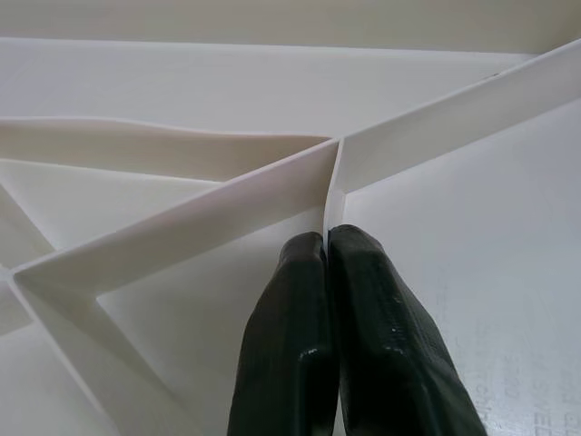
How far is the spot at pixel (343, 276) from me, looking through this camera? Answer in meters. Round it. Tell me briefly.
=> The spot at pixel (343, 276) is at a depth of 0.07 m.
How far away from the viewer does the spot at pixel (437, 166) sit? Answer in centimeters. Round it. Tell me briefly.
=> The spot at pixel (437, 166) has a depth from the camera of 13 cm.
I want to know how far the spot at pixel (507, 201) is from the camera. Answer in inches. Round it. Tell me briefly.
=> The spot at pixel (507, 201) has a depth from the camera of 5 in.
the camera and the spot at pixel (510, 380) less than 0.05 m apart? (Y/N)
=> N
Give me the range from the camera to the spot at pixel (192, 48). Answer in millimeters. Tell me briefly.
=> Measured from the camera, the spot at pixel (192, 48) is 193 mm away.
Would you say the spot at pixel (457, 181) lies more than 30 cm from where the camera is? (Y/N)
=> N
